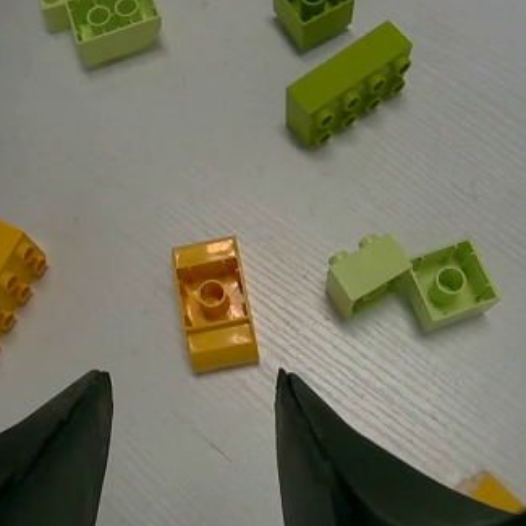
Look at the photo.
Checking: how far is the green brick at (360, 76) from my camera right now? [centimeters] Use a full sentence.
The green brick at (360, 76) has a depth from the camera of 30.6 cm.
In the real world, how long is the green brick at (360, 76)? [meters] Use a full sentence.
The real-world length of the green brick at (360, 76) comes to approximately 0.071 m.
